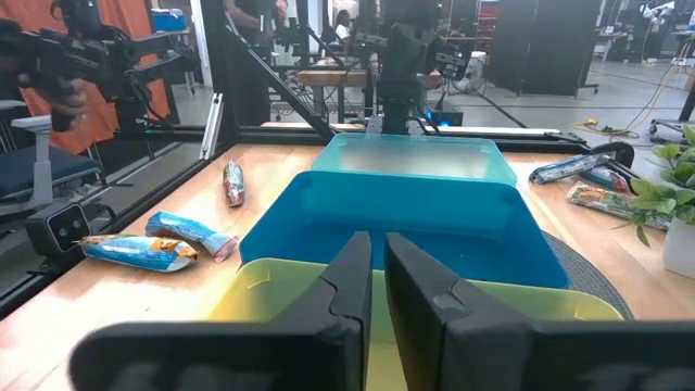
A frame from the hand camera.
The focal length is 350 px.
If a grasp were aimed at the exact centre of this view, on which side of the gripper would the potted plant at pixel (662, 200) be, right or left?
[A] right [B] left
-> A
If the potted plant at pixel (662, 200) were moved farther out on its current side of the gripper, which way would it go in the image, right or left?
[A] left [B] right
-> B
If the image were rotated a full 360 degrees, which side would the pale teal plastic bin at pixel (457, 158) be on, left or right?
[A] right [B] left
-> A
